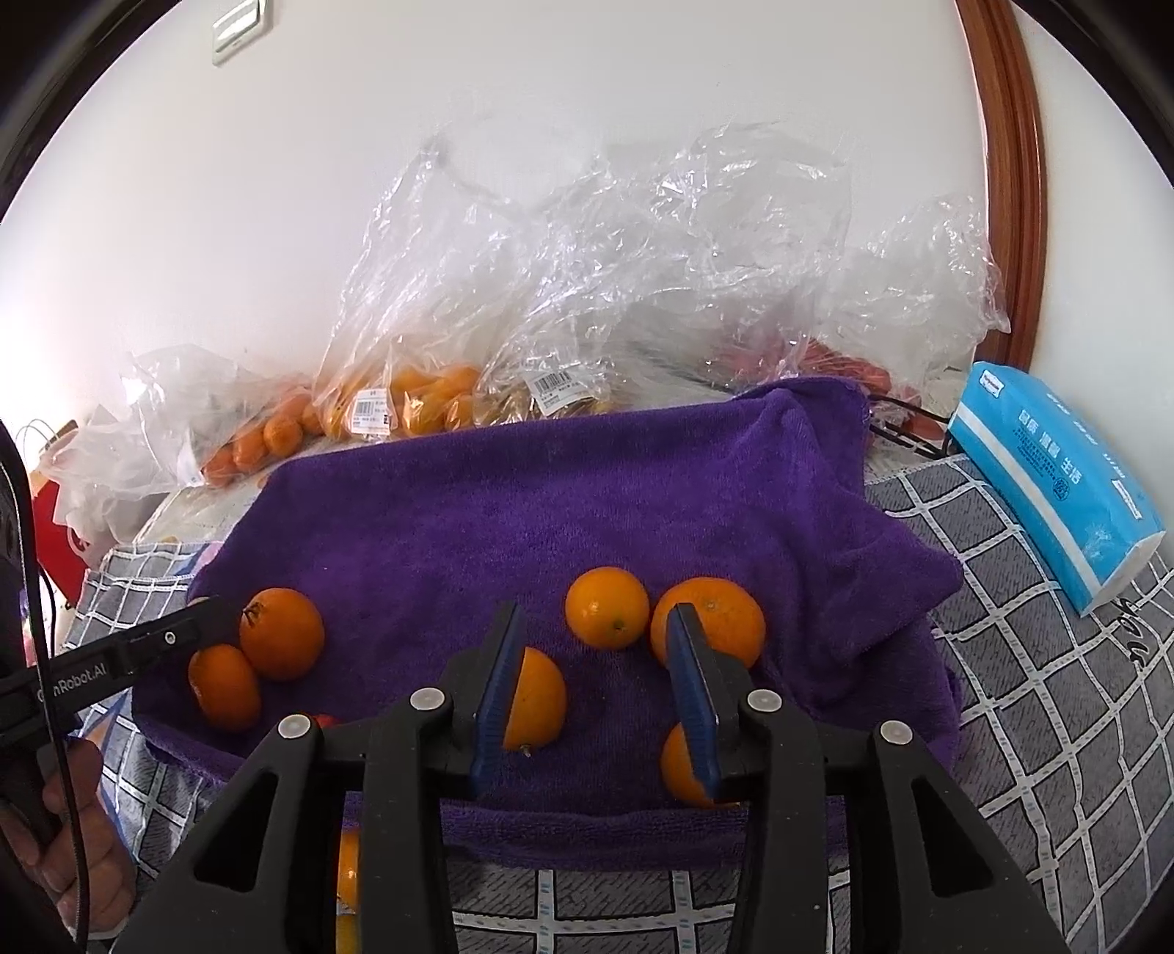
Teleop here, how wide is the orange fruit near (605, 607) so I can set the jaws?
Around 31 millimeters, I'd say.

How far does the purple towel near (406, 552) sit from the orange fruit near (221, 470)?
I'd say 273 millimeters.

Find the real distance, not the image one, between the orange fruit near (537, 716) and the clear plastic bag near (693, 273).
It comes to 236 millimeters.

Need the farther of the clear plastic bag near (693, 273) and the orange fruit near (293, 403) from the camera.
The orange fruit, by depth.

